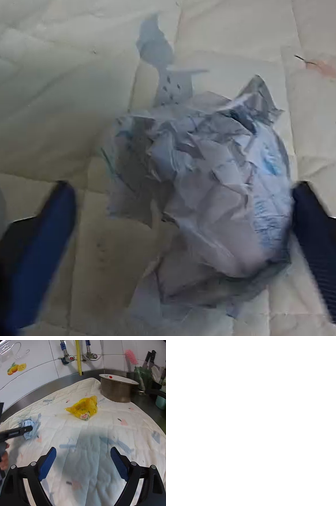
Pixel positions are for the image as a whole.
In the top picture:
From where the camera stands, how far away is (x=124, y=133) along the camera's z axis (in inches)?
4.28

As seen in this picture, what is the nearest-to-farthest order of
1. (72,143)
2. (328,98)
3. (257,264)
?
(257,264)
(72,143)
(328,98)

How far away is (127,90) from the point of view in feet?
0.55

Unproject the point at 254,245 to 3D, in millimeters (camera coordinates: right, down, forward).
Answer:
(24, 23, 98)

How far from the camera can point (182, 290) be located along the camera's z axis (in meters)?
0.12

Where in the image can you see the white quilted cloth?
(7,80)

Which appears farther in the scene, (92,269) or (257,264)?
(92,269)

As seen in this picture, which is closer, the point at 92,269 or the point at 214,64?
the point at 92,269

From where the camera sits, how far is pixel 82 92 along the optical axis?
0.16m

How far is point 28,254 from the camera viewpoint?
8.0cm

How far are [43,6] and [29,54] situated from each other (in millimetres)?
25

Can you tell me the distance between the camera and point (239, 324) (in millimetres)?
128

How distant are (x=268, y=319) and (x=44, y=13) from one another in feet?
0.56

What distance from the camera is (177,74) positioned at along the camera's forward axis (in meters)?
0.17

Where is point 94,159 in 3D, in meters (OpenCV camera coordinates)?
(-0.031, -0.003, 0.151)

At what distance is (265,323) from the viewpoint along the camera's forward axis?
12.8cm

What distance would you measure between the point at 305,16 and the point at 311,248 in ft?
0.57

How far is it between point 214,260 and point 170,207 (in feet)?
0.07
